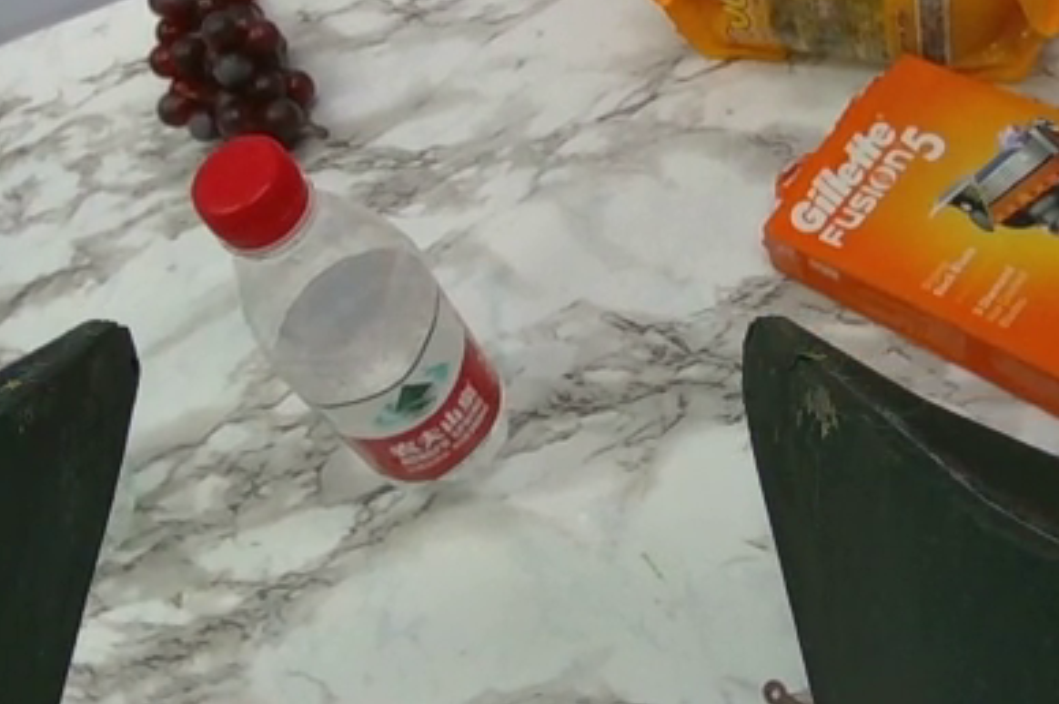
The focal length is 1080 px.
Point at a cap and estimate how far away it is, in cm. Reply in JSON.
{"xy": [247, 189], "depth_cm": 30.8}
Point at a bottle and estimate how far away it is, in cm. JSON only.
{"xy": [350, 317], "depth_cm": 34.3}
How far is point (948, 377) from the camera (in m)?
0.377
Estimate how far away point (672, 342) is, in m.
0.427
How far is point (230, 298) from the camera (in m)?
0.534
